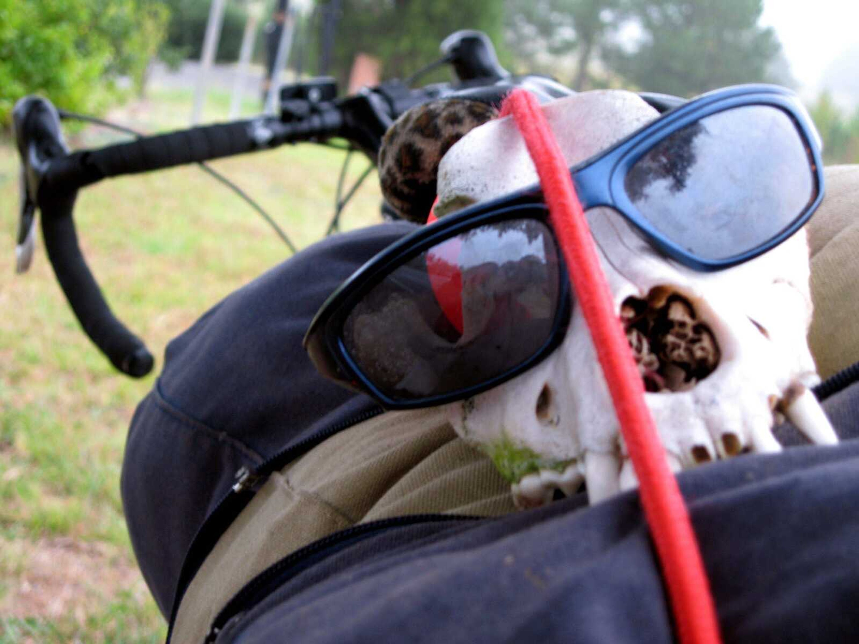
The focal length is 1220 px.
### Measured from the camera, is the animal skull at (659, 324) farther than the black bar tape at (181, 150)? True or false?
False

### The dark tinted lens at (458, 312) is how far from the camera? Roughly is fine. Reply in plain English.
From where the picture was taken, the dark tinted lens at (458, 312) is about 35cm away.

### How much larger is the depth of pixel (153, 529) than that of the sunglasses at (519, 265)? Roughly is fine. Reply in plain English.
In this image, pixel (153, 529) is behind the sunglasses at (519, 265) by roughly 15cm.

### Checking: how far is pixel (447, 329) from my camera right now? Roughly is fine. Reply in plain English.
The photo places pixel (447, 329) at a depth of 36cm.

